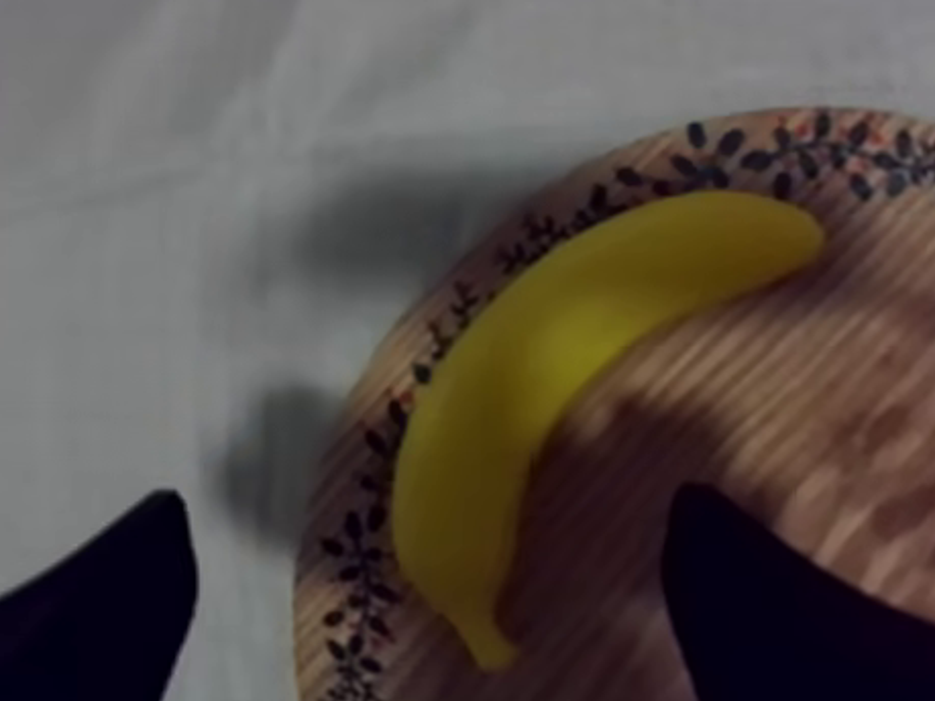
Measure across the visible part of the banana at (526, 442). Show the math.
True size ≈ 12.9 cm
Opposite edges: (416, 589), (718, 189)
Size in pixels = √((718 − 416)² + (589 − 189)²) = 501 px
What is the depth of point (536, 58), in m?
0.235
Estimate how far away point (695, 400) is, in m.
0.213
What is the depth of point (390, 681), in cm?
22.8
